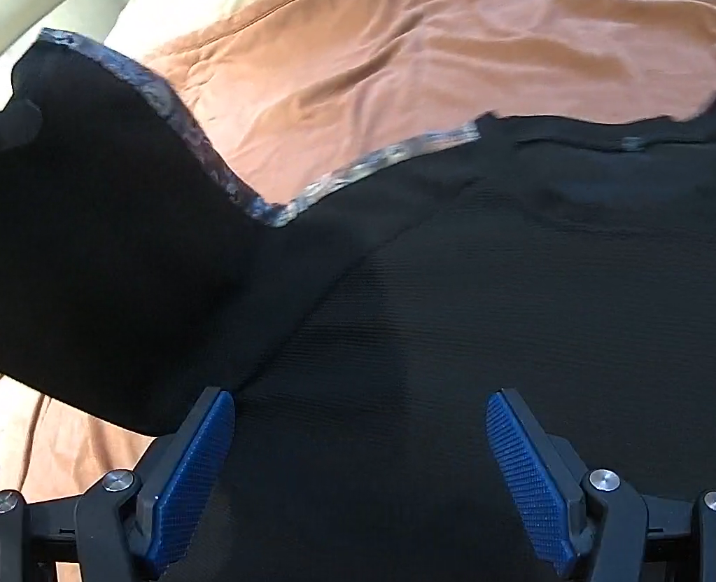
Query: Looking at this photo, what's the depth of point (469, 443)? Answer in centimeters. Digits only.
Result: 20.3
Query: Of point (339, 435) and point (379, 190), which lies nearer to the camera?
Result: point (339, 435)
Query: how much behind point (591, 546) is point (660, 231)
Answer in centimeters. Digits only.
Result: 12.8
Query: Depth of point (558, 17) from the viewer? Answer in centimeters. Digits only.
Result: 31.4
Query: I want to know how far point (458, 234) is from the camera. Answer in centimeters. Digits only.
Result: 25.7
